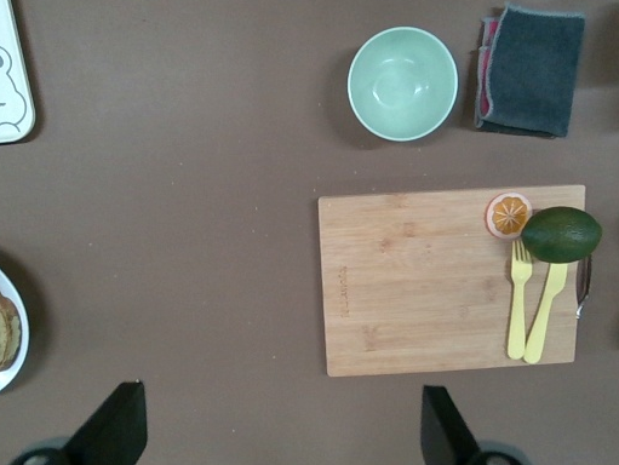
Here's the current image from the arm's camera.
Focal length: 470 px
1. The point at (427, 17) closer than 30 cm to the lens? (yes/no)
No.
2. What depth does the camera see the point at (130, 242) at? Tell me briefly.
Approximately 60.1 cm.
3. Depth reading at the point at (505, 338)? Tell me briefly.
Depth: 60.7 cm.
